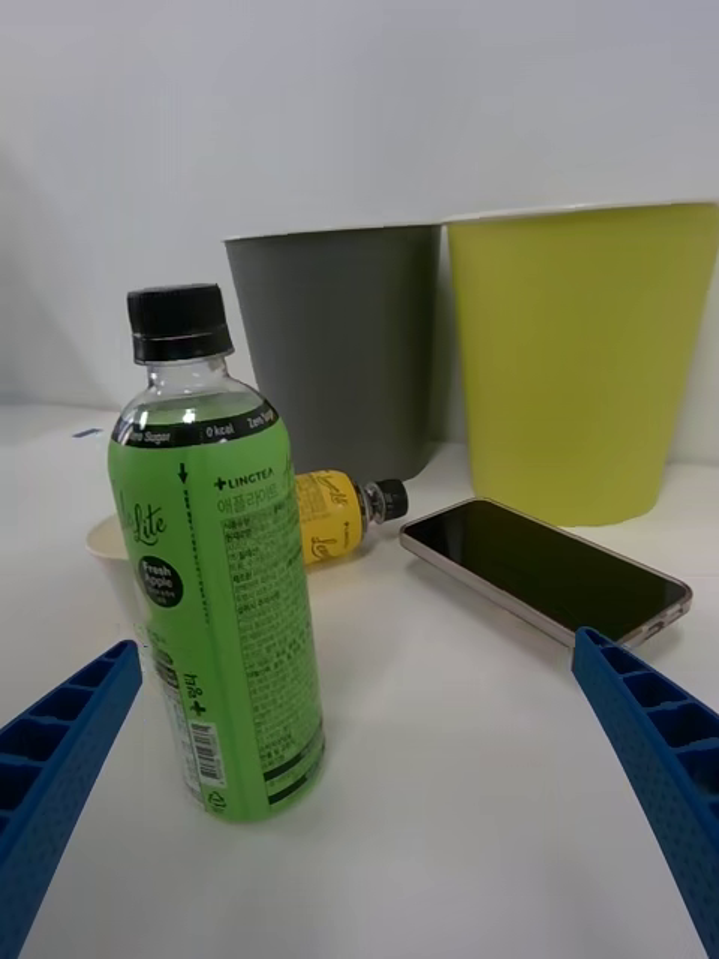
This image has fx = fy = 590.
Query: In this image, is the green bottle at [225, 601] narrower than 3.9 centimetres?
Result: nope
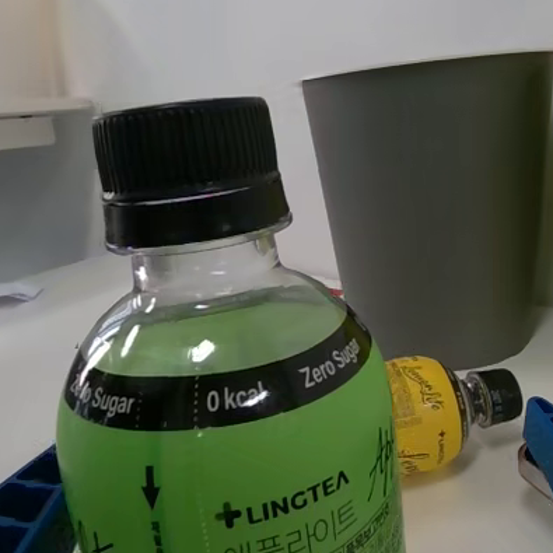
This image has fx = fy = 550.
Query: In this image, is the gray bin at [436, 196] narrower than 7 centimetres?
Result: nope
